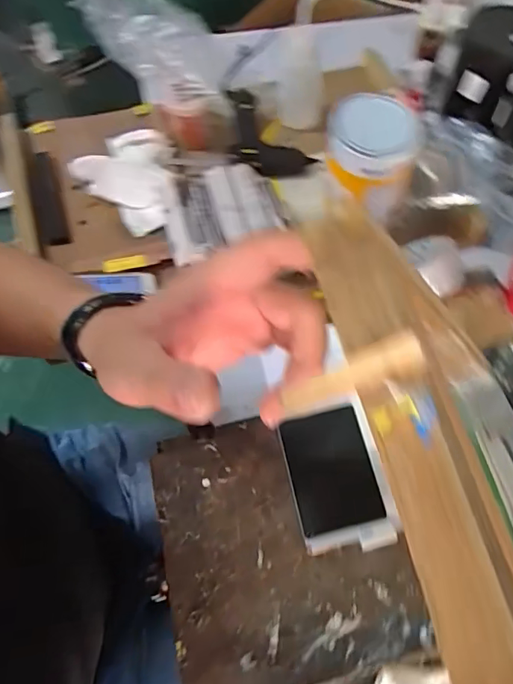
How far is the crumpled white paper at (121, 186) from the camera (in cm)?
64.8
